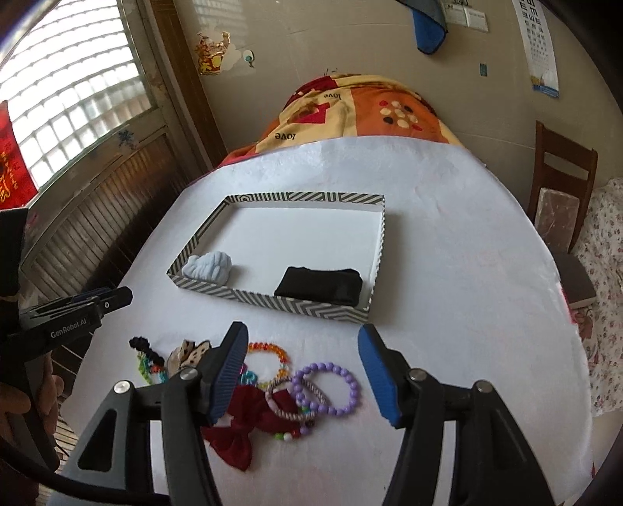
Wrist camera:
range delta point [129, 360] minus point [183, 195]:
-32.2 cm.
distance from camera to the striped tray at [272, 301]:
29.7 cm.
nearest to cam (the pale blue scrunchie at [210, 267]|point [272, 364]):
Point [272, 364].
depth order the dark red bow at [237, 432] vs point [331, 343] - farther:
Point [331, 343].
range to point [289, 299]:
27.9 cm.
